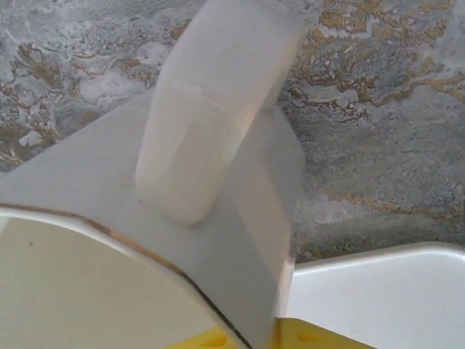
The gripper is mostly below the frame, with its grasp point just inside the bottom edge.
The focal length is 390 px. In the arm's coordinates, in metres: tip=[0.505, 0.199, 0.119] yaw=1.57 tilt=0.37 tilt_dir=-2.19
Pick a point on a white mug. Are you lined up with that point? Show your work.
White mug: at (70, 193)
Where the gripper would land: (263, 339)
Gap right in the image: about -0.028 m
Gap up in the image: about 0.040 m
Image right, in the arm's axes = (cos(yaw), sin(yaw)) = (cos(1.57), sin(1.57)) = (0.001, 1.000)
Image up, in the arm's axes = (-sin(yaw), cos(yaw)) = (-1.000, 0.001)
Move = gap right * image right + gap up * image up = -0.028 * (0.001, 1.000) + 0.040 * (-1.000, 0.001) = (-0.040, -0.028) m
New position = tip + move = (0.505, 0.199) + (-0.040, -0.028) = (0.465, 0.171) m
Length of the move = sqrt((-0.040)^2 + (-0.028)^2) = 0.049 m
Lined up (within 0.02 m)? 0.049 >= 0.02, so no
